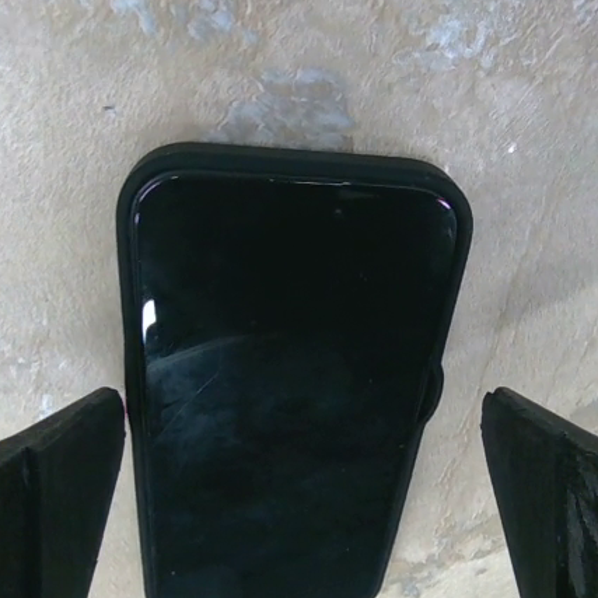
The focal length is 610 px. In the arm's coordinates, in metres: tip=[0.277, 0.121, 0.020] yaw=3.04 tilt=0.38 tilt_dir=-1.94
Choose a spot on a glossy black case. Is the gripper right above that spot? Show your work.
Glossy black case: pixel (196, 160)
Spot straight below the gripper: (302, 398)
Gap right in the image ≈ -0.020 m
Gap up in the image ≈ 0.059 m
Image right, in the arm's axes = (cos(yaw), sin(yaw)) = (cos(3.04), sin(3.04)) = (-0.995, 0.101)
Image up, in the arm's axes = (-sin(yaw), cos(yaw)) = (-0.101, -0.995)
Move = gap right × image right + gap up × image up = -0.020 × (-0.995, 0.101) + 0.059 × (-0.101, -0.995) = (0.014, -0.061) m
New position = tip + move = (0.277, 0.121) + (0.014, -0.061) = (0.291, 0.060) m
Distance to move = √(0.014² + (-0.061)²) = 0.063 m
Lined up (within 0.02 m)? 0.063 ≥ 0.02, so no
